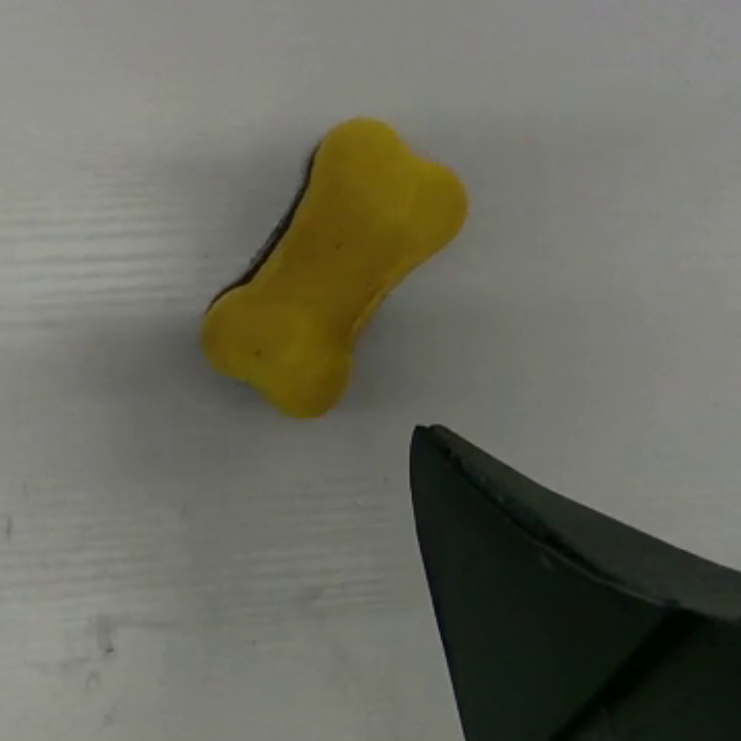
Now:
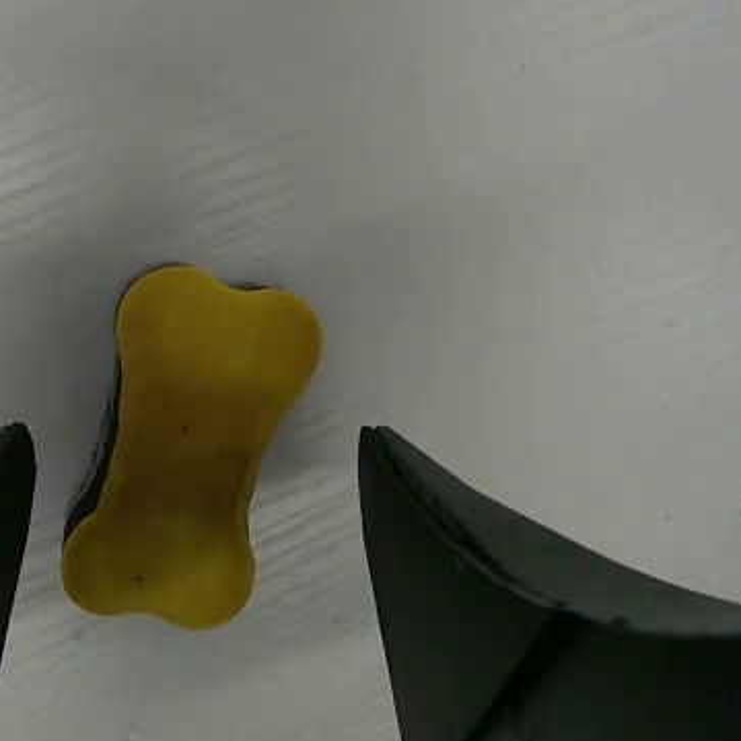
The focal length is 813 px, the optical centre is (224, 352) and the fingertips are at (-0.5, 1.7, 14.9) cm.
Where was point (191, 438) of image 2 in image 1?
[340, 256]
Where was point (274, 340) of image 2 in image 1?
[429, 203]
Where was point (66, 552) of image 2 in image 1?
[212, 310]
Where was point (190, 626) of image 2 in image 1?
[282, 409]
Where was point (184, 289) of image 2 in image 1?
[377, 138]
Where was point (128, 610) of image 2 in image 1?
[241, 375]
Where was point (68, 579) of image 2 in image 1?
[205, 332]
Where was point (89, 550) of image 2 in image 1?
[230, 314]
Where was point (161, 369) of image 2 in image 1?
[339, 192]
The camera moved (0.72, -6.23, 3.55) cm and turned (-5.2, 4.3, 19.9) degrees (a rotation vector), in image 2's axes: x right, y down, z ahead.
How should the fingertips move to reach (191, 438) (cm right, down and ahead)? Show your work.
In image 1: (340, 256)
Lens distortion: small
Corrected for the turn = (340, 256) rotated by (5.2, -4.3, -19.9) degrees = (228, 159)
Parallax in y = 159 − 438 = -279 px
Pixels from centre = 159 − 352 = -193 px
Depth = (focal length × move down − pixels from centre × move ahead) ÷ parallax = (813 × (-6.23) − (-193) × 3.55) ÷ (-279) = (-5064.99 − (-685.15)) ÷ (-279) = -4379.84 ÷ (-279) = 15.7 cm
Right of the camera = (x − centre x) × depth ÷ focal length = (191 − 224) × 15.7 ÷ 813 = -0.6 cm
Down from the camera = (y − centre y) × depth ÷ focal length = (438 − 352) × 15.7 ÷ 813 = 1.7 cm
Offset = (right, down, depth) − fingertips = (-0.6, 1.7, 15.7) − (-0.5, 1.7, 14.9) = (-0.1, 0.0, 0.8) cm
Is that point where the fingertips would close? maybe
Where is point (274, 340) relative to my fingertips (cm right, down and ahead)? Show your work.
In image 1: (429, 203)
Lens distortion: small
Corrected for the turn = (429, 203) rotated by (5.2, -4.3, -19.9) degrees = (295, 78)
Parallax in y = 78 − 340 = -262 px
Pixels from centre = 78 − 352 = -274 px
Depth = (focal length × move down − pixels from centre × move ahead) ÷ parallax = (813 × (-6.23) − (-274) × 3.55) ÷ (-262) = (-5064.99 − (-972.7)) ÷ (-262) = -4092.29 ÷ (-262) = 15.6 cm
Right of the camera = (x − centre x) × depth ÷ focal length = (274 − 224) × 15.6 ÷ 813 = 1.0 cm
Down from the camera = (y − centre y) × depth ÷ focal length = (340 − 352) × 15.6 ÷ 813 = -0.2 cm
Offset = (right, down, depth) − fingertips = (1.0, -0.2, 15.6) − (-0.5, 1.7, 14.9) = (1.5, -1.9, 0.7) cm
Is that point where the fingertips would close? no
